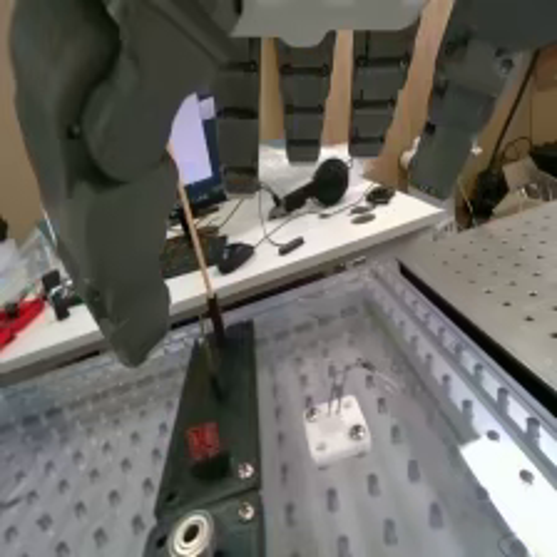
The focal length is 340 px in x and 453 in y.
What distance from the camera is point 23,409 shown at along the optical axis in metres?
0.372

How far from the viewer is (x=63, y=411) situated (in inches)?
13.73

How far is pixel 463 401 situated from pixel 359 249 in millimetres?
535

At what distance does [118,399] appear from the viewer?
0.341 m

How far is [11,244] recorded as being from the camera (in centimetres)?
124.0

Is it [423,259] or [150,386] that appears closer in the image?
[150,386]

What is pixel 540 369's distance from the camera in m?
0.233

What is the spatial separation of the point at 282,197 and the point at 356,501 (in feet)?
3.198

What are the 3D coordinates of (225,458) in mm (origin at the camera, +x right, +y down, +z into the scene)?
(-38, 91, 227)

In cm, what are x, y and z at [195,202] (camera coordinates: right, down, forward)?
(-26.6, -17.2, 104.3)

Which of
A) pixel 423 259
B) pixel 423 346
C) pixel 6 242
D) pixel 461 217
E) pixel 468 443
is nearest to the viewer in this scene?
pixel 468 443

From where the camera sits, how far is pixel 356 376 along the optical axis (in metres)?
0.274

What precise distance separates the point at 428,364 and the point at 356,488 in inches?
4.19

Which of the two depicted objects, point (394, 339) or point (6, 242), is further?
point (6, 242)

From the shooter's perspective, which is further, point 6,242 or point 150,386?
point 6,242

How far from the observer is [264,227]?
1.022 metres

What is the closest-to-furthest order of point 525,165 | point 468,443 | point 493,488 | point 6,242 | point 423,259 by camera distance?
point 493,488, point 468,443, point 423,259, point 6,242, point 525,165

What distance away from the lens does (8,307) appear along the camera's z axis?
2.974ft

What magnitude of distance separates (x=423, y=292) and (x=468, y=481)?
21.9cm

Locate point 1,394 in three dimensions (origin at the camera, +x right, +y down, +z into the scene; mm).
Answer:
(-348, 109, 419)

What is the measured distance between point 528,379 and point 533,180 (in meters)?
2.554

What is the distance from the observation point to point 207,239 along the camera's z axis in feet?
3.303

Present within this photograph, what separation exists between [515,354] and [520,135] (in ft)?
10.805
